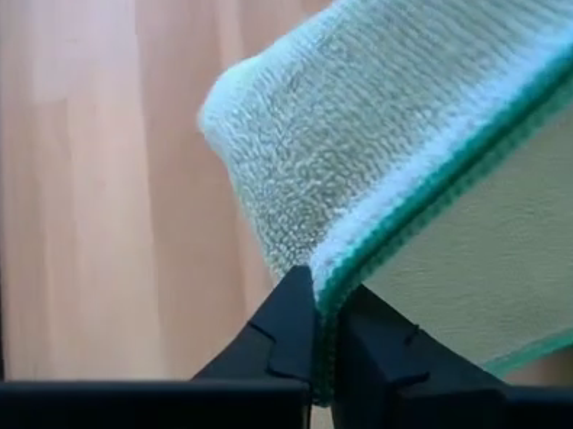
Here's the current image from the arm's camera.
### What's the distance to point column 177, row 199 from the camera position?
24.4 centimetres

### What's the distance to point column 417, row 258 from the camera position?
20.3 centimetres

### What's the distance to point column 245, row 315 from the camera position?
23.1 centimetres

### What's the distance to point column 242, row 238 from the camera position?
23.4 centimetres

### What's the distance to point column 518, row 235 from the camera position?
19.6 centimetres

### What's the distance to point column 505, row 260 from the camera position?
19.7 centimetres

